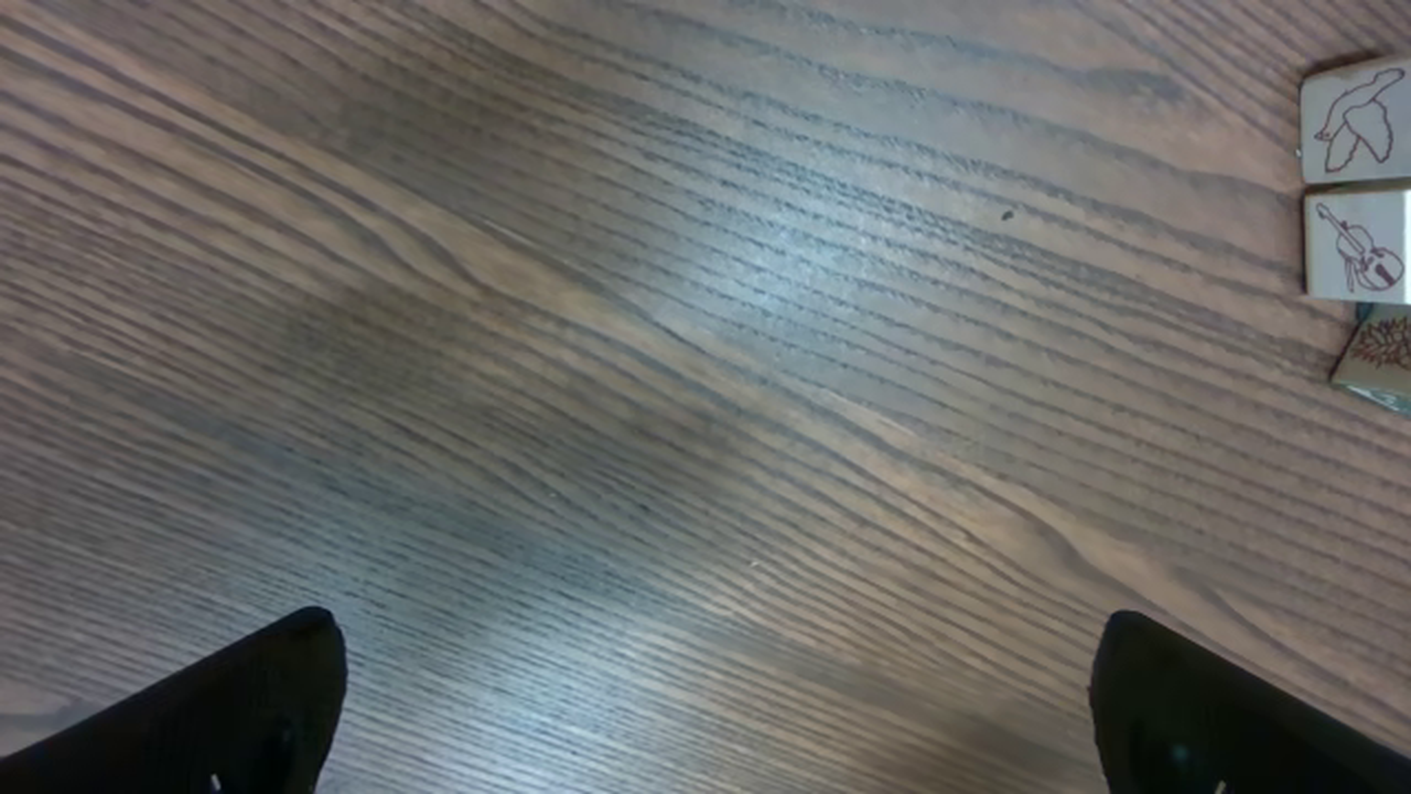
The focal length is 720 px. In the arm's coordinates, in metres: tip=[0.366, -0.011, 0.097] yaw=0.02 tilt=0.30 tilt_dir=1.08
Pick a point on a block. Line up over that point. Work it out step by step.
Block: pixel (1354, 98)
Where the gripper would land: (647, 446)
Error right in the image: about 0.184 m
Error up in the image: about 0.094 m
Image right, in the arm's axes = (cos(yaw), sin(yaw)) = (cos(0.02), sin(0.02)) = (1.000, 0.020)
Image up, in the arm's axes = (-sin(yaw), cos(yaw)) = (-0.020, 1.000)
Move = error right * image right + error up * image up = 0.184 * (1.000, 0.020) + 0.094 * (-0.020, 1.000) = (0.182, 0.098) m
New position = tip + move = (0.366, -0.011) + (0.182, 0.098) = (0.548, 0.087) m
Distance to move = sqrt(0.182^2 + 0.098^2) = 0.207 m
Lined up before moving (within 0.02 m)? 0.207 >= 0.02, so no
